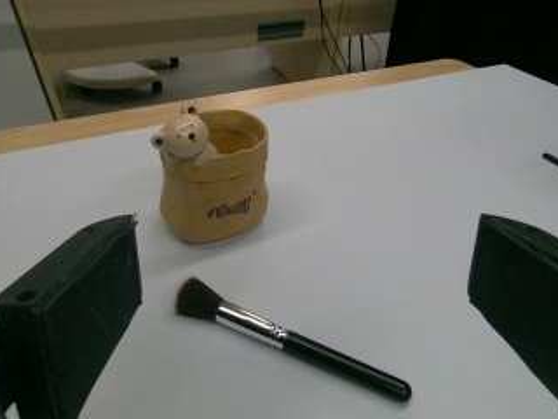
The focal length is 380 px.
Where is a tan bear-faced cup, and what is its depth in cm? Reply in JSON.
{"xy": [215, 187], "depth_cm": 25.5}
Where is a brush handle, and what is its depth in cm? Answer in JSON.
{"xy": [309, 351], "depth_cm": 21.6}
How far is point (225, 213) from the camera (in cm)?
27.0
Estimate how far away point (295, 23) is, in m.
1.57
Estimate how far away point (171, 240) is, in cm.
29.2
